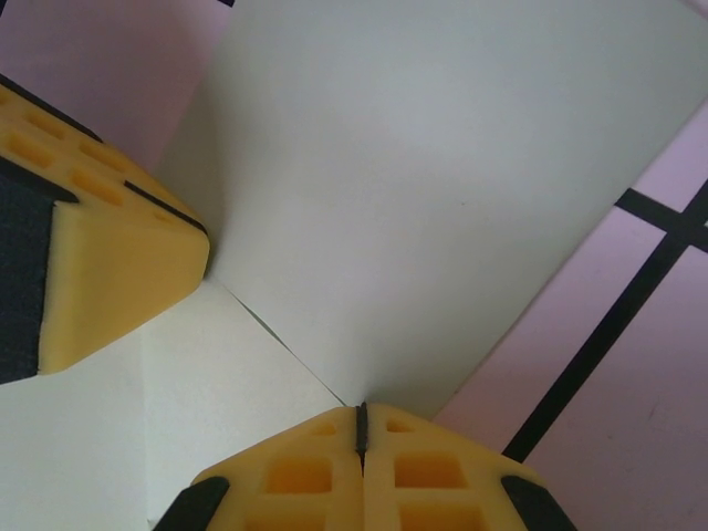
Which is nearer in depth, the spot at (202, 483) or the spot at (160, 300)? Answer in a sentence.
Of the spot at (202, 483) and the spot at (160, 300), nearest the camera position is the spot at (202, 483).
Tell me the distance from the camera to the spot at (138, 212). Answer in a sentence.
The camera is separated from the spot at (138, 212) by 8.6 centimeters.
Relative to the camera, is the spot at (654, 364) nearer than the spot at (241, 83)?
yes
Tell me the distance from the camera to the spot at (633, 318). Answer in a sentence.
In this image, the depth of the spot at (633, 318) is roughly 7.8 centimeters.
